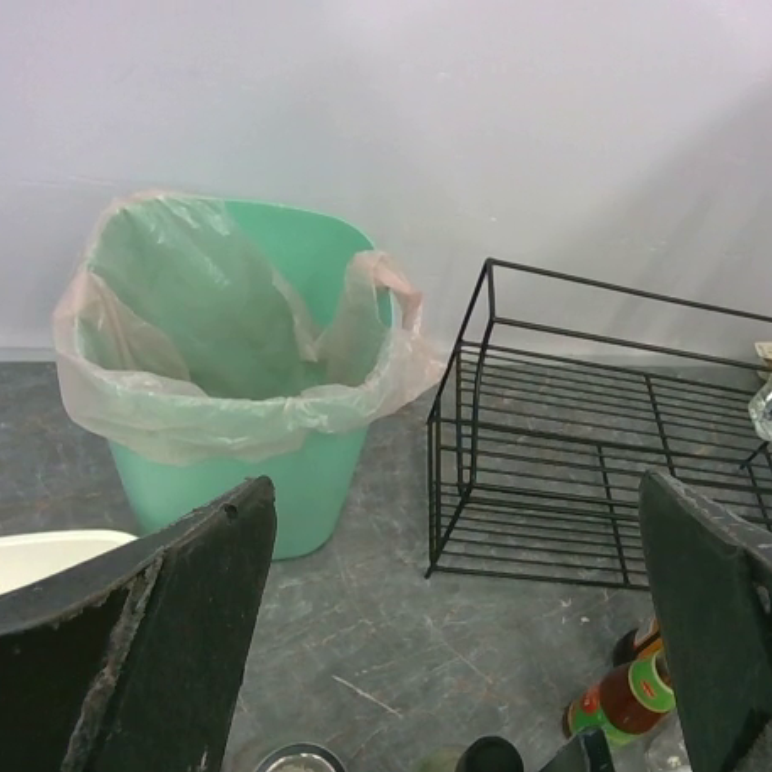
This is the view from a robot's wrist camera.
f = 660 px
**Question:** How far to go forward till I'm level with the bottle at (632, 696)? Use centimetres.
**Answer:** around 7.5 centimetres

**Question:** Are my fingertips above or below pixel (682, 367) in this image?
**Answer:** below

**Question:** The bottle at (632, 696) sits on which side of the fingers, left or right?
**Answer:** right

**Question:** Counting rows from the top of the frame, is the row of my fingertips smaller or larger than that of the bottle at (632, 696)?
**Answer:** smaller

